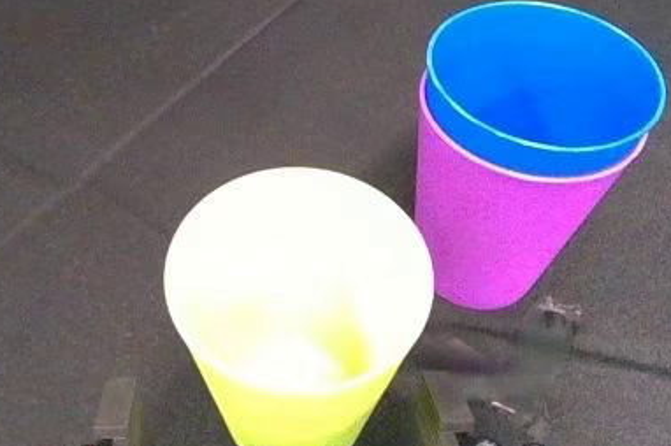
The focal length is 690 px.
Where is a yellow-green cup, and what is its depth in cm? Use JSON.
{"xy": [311, 308], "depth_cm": 21.3}
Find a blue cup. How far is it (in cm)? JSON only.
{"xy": [541, 88], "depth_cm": 22.8}
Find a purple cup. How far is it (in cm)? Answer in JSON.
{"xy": [492, 223], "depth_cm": 20.3}
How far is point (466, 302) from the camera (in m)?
0.24
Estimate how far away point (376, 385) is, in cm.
16.6
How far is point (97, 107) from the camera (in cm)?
32.9
